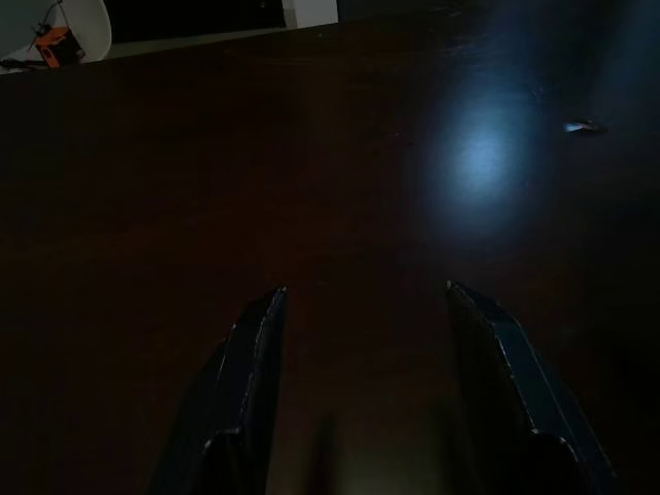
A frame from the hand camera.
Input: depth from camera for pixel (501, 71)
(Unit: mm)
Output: About 335 mm.
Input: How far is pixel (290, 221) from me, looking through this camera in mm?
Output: About 231 mm.
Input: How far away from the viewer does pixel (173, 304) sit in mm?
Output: About 199 mm.
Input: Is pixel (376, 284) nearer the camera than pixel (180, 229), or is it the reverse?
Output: Pixel (376, 284).
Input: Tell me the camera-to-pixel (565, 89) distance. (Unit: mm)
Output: About 305 mm.
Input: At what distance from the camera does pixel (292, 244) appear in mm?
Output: About 218 mm.
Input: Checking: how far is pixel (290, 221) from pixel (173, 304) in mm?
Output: About 74 mm.
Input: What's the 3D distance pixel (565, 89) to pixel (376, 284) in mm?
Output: About 231 mm.
